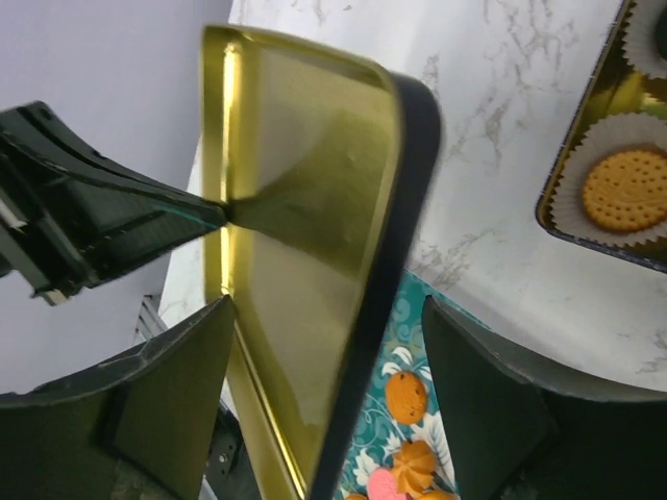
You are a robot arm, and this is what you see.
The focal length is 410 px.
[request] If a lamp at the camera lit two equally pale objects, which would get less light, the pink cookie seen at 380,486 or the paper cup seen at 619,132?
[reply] The pink cookie
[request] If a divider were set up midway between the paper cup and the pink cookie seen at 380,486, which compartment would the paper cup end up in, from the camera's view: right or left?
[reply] Right
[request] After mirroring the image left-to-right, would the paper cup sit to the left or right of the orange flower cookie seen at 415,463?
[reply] Left
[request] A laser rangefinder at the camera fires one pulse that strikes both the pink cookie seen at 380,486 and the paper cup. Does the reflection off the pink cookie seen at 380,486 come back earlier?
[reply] No
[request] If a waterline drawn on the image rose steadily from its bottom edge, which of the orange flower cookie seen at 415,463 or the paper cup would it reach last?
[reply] The paper cup
